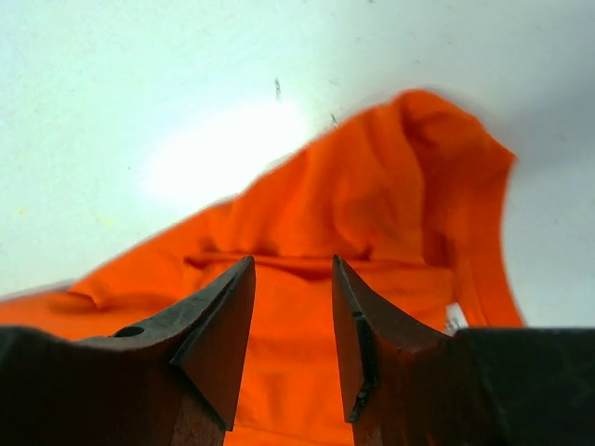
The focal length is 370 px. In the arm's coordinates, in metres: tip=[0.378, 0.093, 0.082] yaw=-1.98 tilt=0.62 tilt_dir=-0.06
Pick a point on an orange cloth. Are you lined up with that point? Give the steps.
Orange cloth: at (397, 192)
Going straight down, the gripper lands at: (317, 230)
Error right in the picture ~ 0.040 m
Error up in the picture ~ 0.024 m
Picture right, in the arm's axes = (cos(yaw), sin(yaw)) = (cos(-1.98), sin(-1.98)) = (-0.398, -0.917)
Picture up, in the arm's axes = (-sin(yaw), cos(yaw)) = (0.917, -0.398)
Move = error right * picture right + error up * picture up = 0.040 * (-0.398, -0.917) + 0.024 * (0.917, -0.398) = (0.006, -0.046) m
Goal = tip + move = (0.378, 0.093) + (0.006, -0.046) = (0.384, 0.047) m
Length of the move = sqrt(0.006**2 + (-0.046)**2) = 0.046 m
Lined up (within 0.02 m)? 0.046 >= 0.02, so no
